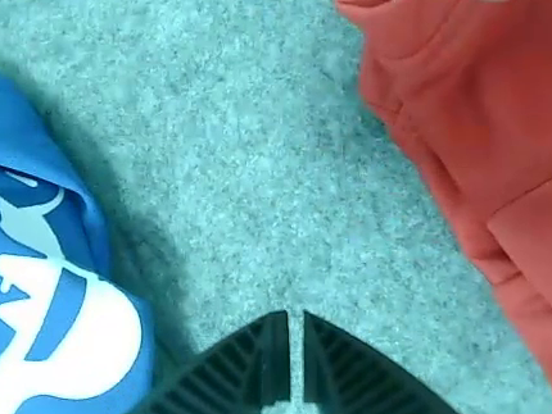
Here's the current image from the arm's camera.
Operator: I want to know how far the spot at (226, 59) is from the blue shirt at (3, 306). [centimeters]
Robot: 10.6 centimeters
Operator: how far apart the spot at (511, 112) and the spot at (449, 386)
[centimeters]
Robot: 9.0 centimeters
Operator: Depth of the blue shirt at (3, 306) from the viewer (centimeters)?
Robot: 18.1 centimeters
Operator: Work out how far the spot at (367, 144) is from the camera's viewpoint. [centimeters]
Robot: 19.0 centimeters
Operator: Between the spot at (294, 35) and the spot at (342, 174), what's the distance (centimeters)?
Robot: 4.9 centimeters
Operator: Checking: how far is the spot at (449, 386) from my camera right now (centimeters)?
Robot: 18.6 centimeters
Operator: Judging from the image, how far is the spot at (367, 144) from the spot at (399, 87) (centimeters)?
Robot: 2.8 centimeters
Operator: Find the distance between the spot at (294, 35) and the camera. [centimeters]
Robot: 19.5 centimeters
